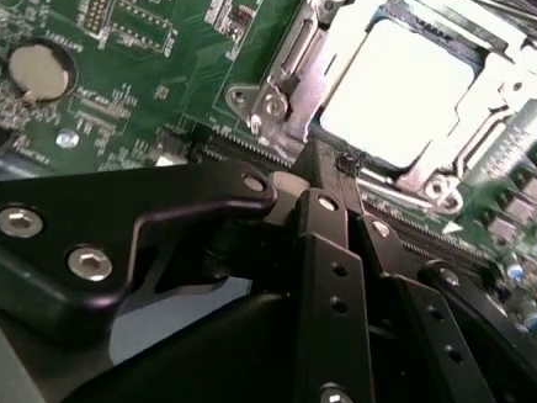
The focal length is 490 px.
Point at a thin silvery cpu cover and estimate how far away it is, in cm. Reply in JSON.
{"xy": [303, 51], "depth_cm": 16.2}
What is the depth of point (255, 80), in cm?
17.4
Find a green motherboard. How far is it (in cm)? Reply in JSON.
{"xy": [120, 15], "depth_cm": 16.3}
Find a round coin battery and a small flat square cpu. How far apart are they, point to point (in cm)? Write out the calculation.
Round coin battery: at (33, 69), depth ≈ 16.8 cm
Small flat square cpu: at (397, 90), depth ≈ 16.5 cm
Offset in the image plane ≈ 12.6 cm
Depth offset = 16.8 − 16.5 = 0.3 cm
Straight-line distance = √(offset in the image plane² + depth offset²) = √(12.6² + 0.3²) = 12.6 cm
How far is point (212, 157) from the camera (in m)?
0.184
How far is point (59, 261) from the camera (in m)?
0.068
